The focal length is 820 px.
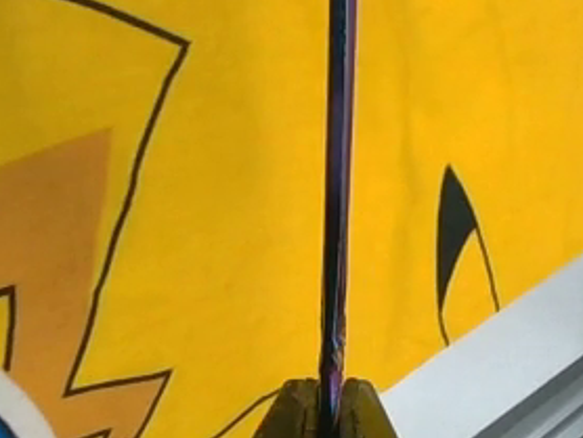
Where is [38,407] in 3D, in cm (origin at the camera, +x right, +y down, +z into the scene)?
(-6.2, 4.6, 19.8)

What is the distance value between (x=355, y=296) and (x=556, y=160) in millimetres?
116

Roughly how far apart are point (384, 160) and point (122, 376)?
10.2 cm

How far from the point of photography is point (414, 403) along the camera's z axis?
32.6 cm

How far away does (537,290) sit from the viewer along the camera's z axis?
1.200 feet

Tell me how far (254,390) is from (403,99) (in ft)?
0.327

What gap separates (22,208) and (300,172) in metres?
0.080

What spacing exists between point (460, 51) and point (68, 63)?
0.437ft

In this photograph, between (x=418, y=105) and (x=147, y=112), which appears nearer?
(x=147, y=112)

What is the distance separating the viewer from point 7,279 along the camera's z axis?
18.0cm

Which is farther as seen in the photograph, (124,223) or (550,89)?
(550,89)

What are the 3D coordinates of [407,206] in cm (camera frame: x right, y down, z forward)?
(3.9, -0.4, 27.1)

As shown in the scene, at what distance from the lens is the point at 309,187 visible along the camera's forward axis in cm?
23.4

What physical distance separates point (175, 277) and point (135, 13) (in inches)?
2.66

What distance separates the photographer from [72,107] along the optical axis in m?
0.176

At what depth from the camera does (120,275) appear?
0.200 m

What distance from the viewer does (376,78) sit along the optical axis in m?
0.236

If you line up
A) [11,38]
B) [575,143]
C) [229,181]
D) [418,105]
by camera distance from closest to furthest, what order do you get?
[11,38], [229,181], [418,105], [575,143]

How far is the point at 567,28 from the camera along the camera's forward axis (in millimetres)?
298

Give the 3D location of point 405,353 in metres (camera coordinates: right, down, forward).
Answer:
(0.043, 0.051, 0.303)

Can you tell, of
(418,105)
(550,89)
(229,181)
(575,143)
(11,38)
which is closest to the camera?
(11,38)

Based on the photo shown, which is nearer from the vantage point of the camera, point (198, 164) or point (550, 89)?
point (198, 164)

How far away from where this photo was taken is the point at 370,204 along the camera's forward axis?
256 millimetres
